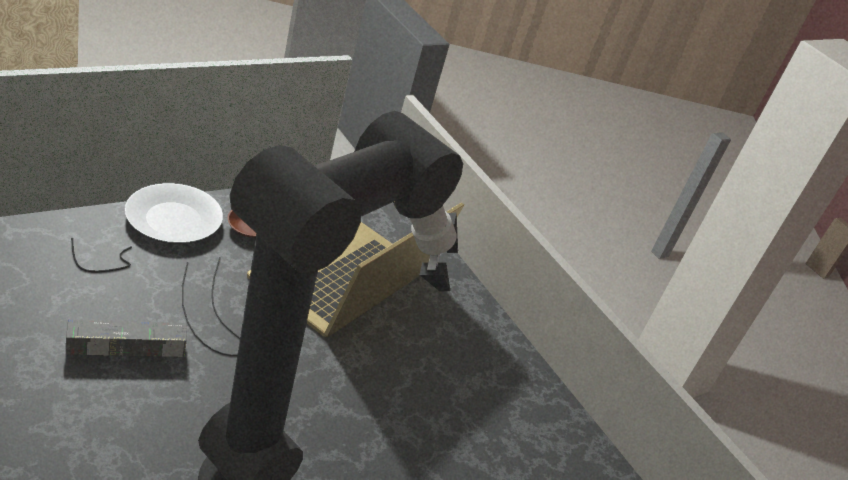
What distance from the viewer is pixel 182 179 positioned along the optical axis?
223.0 cm

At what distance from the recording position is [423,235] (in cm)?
133.1

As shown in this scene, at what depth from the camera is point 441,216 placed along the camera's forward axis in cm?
131.2

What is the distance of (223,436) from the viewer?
50.09 inches

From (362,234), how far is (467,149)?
2.32 m

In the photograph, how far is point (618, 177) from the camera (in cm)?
431.5

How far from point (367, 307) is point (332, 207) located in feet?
2.49

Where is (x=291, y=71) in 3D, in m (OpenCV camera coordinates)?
(-0.319, -0.406, 2.189)

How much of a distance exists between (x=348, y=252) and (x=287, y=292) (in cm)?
78.4

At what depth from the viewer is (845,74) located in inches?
96.10

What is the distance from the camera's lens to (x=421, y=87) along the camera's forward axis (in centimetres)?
351.2

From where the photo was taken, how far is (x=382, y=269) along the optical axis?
163.2 centimetres

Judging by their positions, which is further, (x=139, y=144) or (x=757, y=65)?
(x=757, y=65)

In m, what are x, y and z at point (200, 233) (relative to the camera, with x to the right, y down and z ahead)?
(-0.438, -0.013, 1.783)

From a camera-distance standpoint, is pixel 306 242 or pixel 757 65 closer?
pixel 306 242

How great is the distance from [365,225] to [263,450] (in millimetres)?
761
